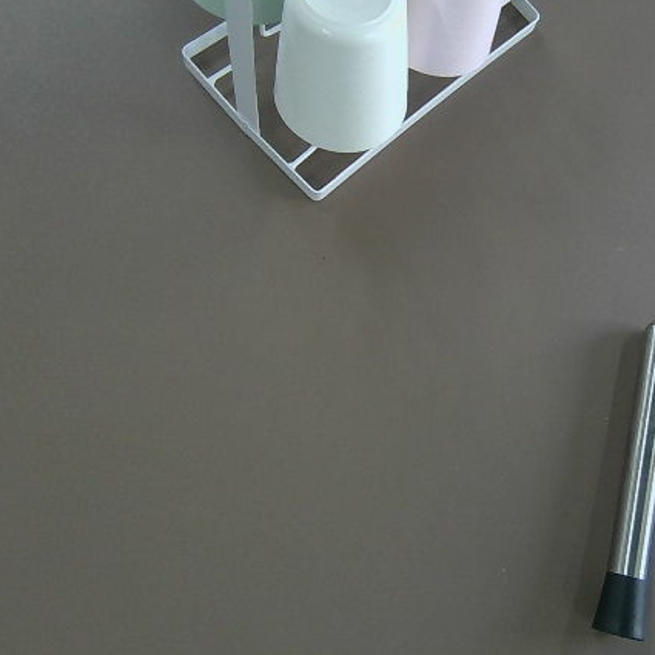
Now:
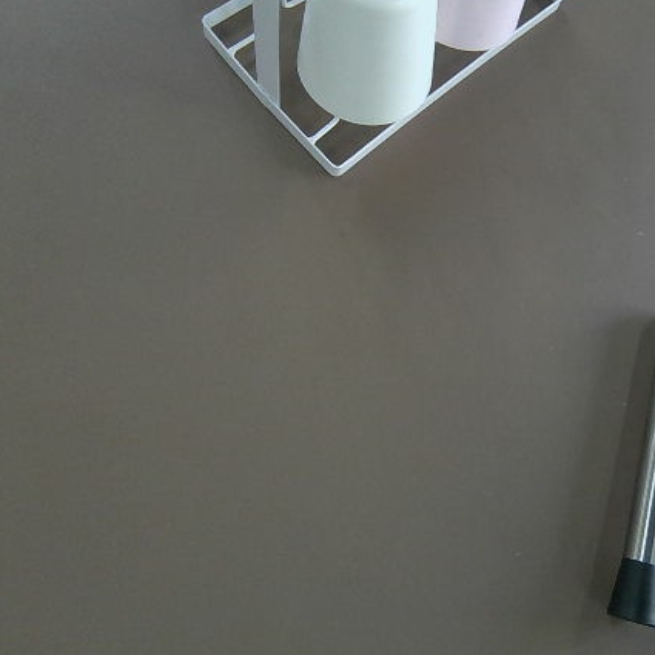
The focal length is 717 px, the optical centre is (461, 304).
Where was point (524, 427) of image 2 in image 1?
[507, 444]
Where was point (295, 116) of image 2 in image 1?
[274, 142]
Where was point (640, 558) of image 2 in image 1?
[624, 572]
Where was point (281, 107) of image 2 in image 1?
[260, 133]
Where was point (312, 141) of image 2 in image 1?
[291, 166]
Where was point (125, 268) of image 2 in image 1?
[109, 297]
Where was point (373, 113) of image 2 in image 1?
[349, 141]
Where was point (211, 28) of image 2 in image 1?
[191, 58]
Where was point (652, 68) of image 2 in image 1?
[629, 85]
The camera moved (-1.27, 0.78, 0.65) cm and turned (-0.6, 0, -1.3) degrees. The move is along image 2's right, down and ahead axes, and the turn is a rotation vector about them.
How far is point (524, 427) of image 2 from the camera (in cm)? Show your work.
Same point in image 1: (507, 444)
Lens distortion: small
Without the rotation = (507, 444) rotated by (0.6, 0, 1.3) degrees = (504, 437)
Disparity in x = 504 - 524 = -20 px
Pixels from centre = 504 - 461 = 43 px
Depth = (focal length * move right - pixels from centre * move ahead) / disparity = (717 * (-1.27) - 43 * 0.65) / (-20) = (-910.59 - 27.95) / (-20) = -938.54 / (-20) = 46.9 cm
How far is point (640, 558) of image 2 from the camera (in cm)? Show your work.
Same point in image 1: (624, 572)
Lens distortion: small
Without the rotation = (624, 572) rotated by (0.6, 0, 1.3) degrees = (617, 567)
Disparity in x = 617 - 640 = -23 px
Pixels from centre = 617 - 461 = 156 px
Depth = (focal length * move right - pixels from centre * move ahead) / disparity = (717 * (-1.27) - 156 * 0.65) / (-23) = (-910.59 - 101.4) / (-23) = -1011.99 / (-23) = 44.0 cm
